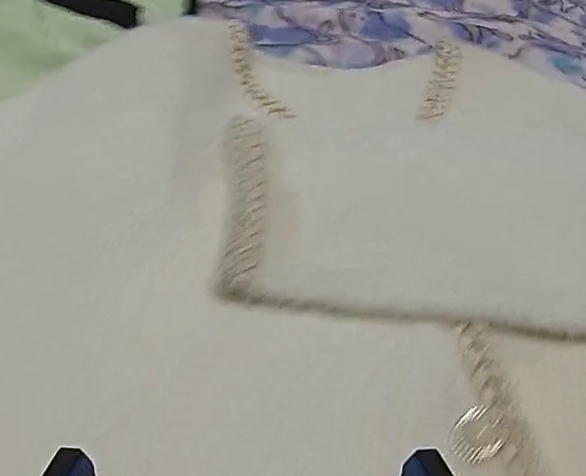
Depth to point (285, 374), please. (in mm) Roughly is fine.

approximately 228 millimeters

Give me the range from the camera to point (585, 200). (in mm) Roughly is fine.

approximately 326 millimeters

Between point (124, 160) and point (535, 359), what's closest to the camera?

point (535, 359)

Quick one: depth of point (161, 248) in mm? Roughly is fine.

approximately 266 millimeters

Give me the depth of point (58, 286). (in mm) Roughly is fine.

approximately 244 millimeters

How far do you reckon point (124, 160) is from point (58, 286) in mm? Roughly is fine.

approximately 89 millimeters

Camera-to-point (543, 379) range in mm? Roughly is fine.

approximately 235 millimeters

